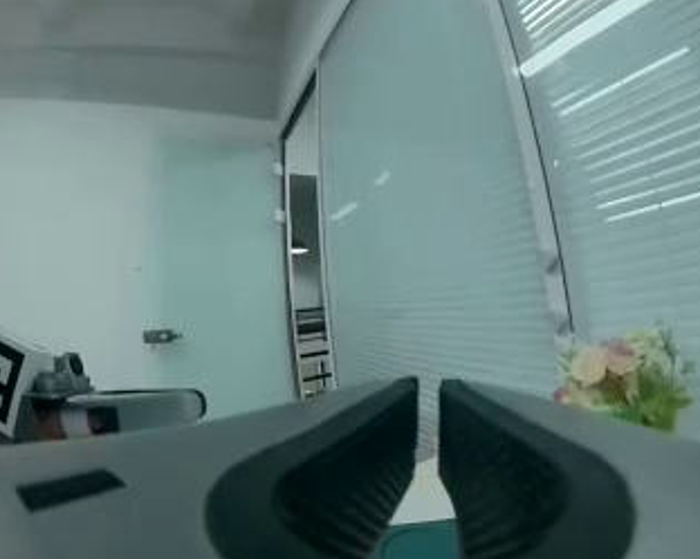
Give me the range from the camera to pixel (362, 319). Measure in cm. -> Close to 119.7 cm.
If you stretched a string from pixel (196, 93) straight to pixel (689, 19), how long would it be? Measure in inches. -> Best guess: 109.8 in.
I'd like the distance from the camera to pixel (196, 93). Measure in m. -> Maybe 2.248 m.
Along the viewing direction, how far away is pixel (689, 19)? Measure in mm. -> 205 mm from the camera.
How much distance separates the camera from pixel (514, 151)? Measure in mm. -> Looks like 524 mm.
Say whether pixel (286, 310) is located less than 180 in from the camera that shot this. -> yes
